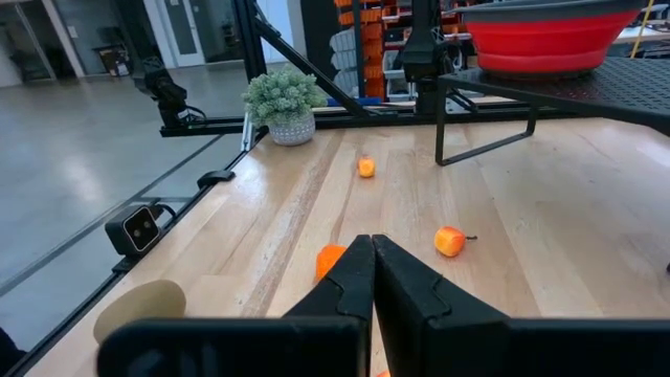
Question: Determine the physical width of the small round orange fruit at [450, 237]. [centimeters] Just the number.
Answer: 2.8

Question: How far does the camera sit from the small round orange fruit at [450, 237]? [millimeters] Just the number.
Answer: 340

